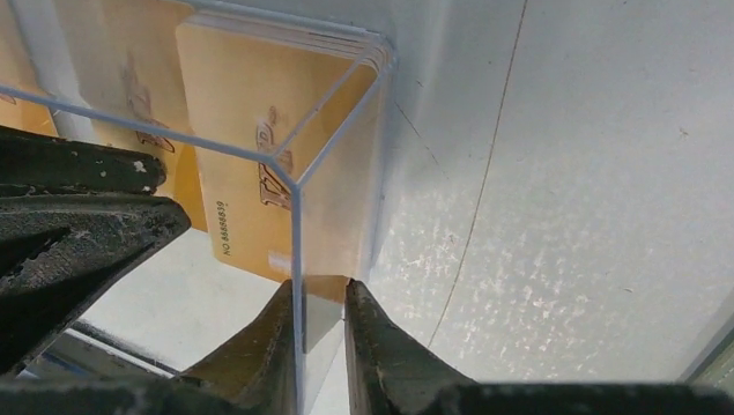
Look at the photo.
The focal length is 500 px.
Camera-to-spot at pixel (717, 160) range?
Roughly 116 mm.
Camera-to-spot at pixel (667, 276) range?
Roughly 137 mm.
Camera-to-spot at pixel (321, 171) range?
Roughly 132 mm.
